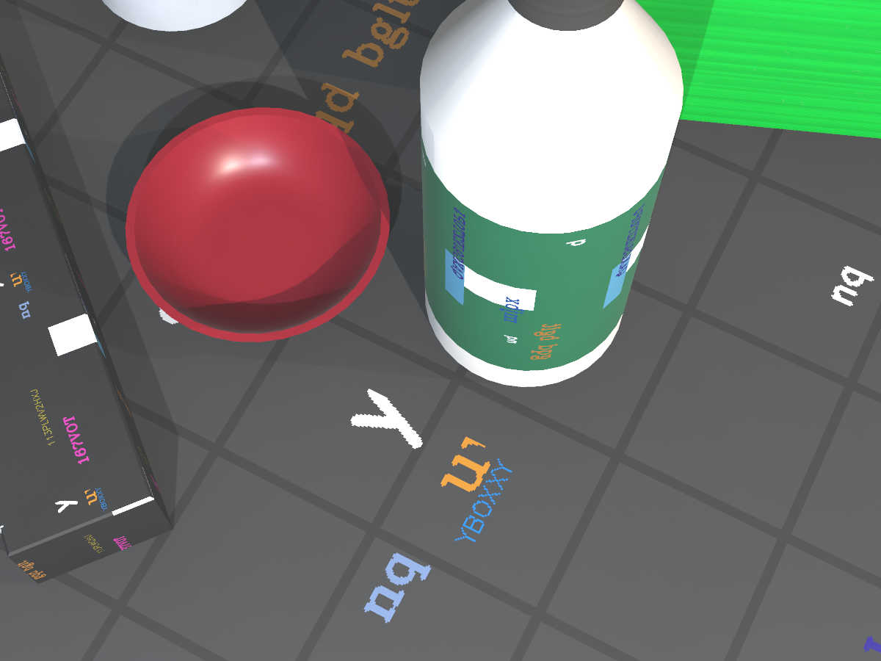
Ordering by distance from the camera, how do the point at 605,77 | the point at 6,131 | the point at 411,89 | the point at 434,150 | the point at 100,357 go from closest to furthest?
1. the point at 605,77
2. the point at 434,150
3. the point at 100,357
4. the point at 6,131
5. the point at 411,89

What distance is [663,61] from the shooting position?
365 millimetres

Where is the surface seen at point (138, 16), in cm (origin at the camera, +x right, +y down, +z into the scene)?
(-11.3, -11.8, 53.7)

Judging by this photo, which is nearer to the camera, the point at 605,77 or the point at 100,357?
the point at 605,77

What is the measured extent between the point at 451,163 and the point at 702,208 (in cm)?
16.8

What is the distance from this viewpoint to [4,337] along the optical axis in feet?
1.485

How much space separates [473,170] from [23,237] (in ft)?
0.580

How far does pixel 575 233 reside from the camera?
382mm

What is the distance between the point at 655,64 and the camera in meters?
0.360

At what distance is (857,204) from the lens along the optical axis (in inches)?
20.17

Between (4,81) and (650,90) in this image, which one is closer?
(650,90)

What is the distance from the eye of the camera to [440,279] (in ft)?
1.458

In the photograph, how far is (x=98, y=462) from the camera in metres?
0.436

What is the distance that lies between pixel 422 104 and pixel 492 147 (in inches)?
1.07

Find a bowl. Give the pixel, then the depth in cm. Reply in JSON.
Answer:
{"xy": [258, 225], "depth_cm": 50.5}

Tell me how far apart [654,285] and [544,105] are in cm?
16.5

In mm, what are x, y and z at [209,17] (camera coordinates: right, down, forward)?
(-87, -118, 539)

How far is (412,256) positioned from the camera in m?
0.504
